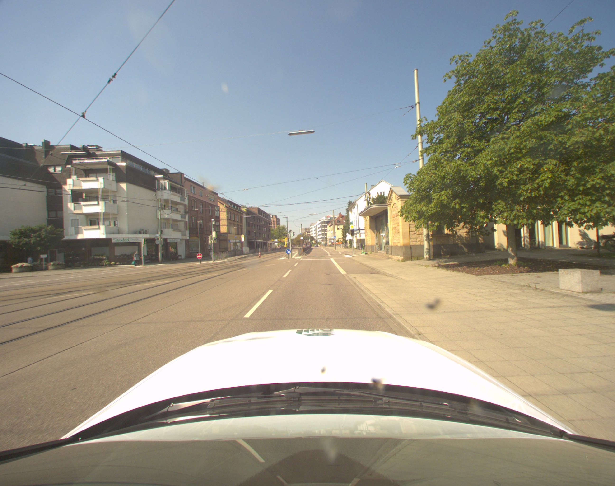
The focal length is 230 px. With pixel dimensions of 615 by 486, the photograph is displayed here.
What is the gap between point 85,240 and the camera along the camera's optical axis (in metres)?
28.1

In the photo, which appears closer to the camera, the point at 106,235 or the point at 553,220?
the point at 553,220

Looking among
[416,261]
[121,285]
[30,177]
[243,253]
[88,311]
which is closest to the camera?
[88,311]

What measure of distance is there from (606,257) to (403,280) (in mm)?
11132

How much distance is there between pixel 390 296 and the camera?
20.1ft

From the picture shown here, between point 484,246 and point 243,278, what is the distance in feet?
51.4

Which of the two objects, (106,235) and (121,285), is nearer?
(121,285)

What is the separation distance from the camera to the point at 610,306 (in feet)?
14.4

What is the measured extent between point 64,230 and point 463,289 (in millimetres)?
35963

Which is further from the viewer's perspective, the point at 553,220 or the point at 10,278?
the point at 10,278

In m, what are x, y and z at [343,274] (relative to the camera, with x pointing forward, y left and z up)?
(11.77, -1.63, -1.67)

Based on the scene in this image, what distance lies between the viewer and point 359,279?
9.53m

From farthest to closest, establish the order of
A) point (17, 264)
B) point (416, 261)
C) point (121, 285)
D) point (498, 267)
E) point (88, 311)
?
point (17, 264) > point (416, 261) > point (121, 285) > point (498, 267) > point (88, 311)

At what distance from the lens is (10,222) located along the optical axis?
25.0 meters

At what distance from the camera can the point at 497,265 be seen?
1013cm

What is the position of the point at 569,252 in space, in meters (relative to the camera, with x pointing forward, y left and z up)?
(14.06, -15.75, -0.67)

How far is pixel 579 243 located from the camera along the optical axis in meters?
15.4

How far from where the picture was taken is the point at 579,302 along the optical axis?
4720 millimetres

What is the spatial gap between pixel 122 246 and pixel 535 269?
38159 mm

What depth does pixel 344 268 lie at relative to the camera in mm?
14967

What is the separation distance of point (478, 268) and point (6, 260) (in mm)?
42845

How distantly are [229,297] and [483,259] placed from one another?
44.9 ft

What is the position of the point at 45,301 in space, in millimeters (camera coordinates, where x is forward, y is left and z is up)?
(7968, 9231, -2044)
